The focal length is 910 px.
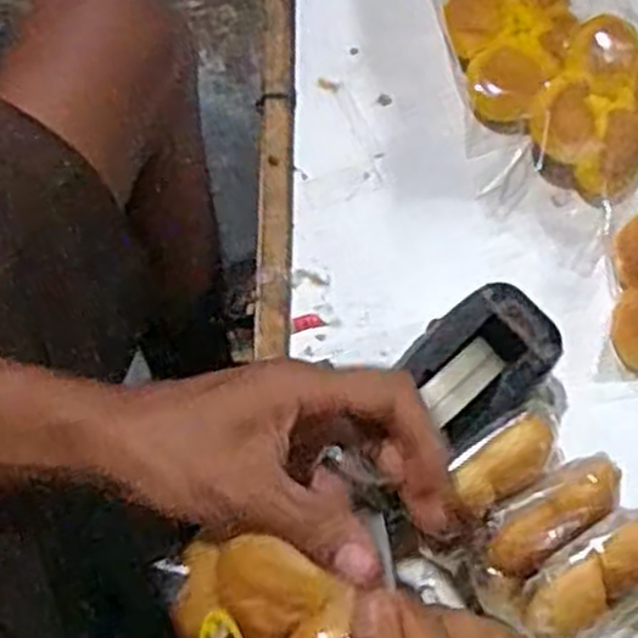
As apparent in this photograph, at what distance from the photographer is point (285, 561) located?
1.229ft

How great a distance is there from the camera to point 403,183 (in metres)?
0.71

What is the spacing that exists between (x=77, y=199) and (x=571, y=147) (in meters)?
0.35

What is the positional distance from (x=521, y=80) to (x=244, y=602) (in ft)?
1.57

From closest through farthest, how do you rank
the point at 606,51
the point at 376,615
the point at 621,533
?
1. the point at 376,615
2. the point at 621,533
3. the point at 606,51

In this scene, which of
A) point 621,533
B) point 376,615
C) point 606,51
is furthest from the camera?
point 606,51

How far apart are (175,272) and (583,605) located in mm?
349

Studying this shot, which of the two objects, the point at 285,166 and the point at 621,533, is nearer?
the point at 621,533

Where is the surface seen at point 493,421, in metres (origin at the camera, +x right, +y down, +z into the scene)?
(0.107, 0.063, 0.561)

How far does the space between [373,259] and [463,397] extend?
0.17m

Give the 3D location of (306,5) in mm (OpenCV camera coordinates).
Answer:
(-11, -260, 742)

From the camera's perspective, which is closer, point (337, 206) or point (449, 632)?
point (449, 632)

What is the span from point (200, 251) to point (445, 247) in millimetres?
186

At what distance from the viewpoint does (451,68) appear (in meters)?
0.73

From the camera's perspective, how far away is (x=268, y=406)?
14.53 inches

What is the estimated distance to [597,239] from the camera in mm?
680

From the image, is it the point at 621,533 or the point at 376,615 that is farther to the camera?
the point at 621,533

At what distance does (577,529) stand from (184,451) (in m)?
0.29

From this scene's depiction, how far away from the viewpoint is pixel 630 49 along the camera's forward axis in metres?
0.67

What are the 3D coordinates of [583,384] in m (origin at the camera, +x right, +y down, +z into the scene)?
(0.194, 0.047, 0.668)

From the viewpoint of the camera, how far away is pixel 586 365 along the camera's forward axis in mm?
668

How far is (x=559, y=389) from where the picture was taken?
67.3 cm

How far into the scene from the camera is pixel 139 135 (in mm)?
609
